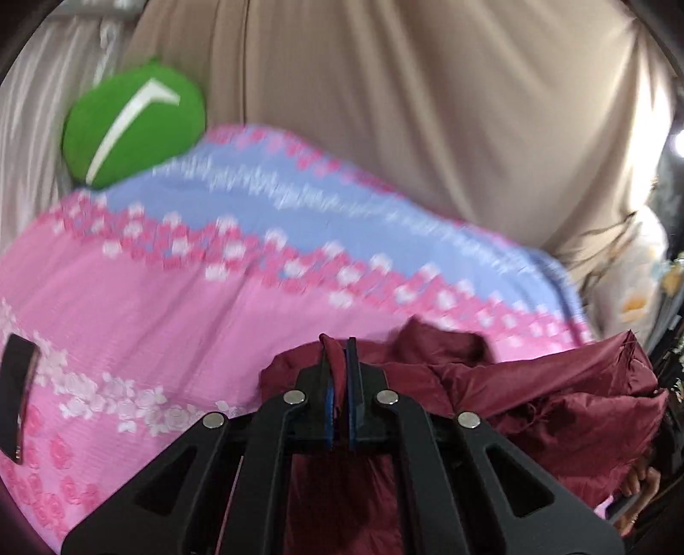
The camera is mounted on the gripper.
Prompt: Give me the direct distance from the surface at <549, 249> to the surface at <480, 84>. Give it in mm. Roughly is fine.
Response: approx. 584 mm

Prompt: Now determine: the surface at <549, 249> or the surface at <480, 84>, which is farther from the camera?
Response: the surface at <549, 249>

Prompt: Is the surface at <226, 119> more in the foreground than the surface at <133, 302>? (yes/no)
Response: no

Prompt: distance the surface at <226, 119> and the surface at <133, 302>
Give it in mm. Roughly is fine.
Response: approx. 495 mm

